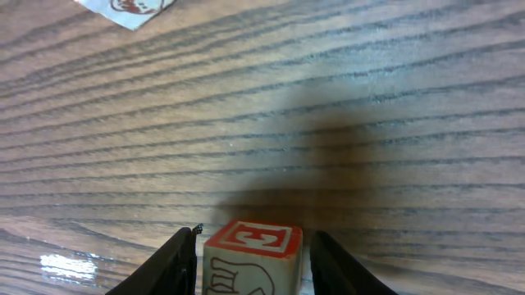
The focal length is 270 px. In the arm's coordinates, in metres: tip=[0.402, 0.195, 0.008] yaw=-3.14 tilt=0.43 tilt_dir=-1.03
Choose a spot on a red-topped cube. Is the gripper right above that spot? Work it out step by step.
Red-topped cube: at (249, 242)
Where the gripper would land: (259, 244)
Offset right in the picture ≈ -0.001 m
Offset up in the picture ≈ 0.004 m
Picture right, in the arm's axes = (cos(yaw), sin(yaw)) = (cos(-3.14), sin(-3.14)) = (-1.000, -0.002)
Picture up, in the arm's axes = (-sin(yaw), cos(yaw)) = (0.002, -1.000)
Move = offset right × picture right + offset up × picture up = -0.001 × (-1.000, -0.002) + 0.004 × (0.002, -1.000) = (0.001, -0.004) m
New position = tip + move = (0.402, 0.195) + (0.001, -0.004) = (0.403, 0.191) m
Length of the move = √(0.001² + (-0.004)²) = 0.004 m
Lined up (within 0.02 m)? 0.004 < 0.02, so yes
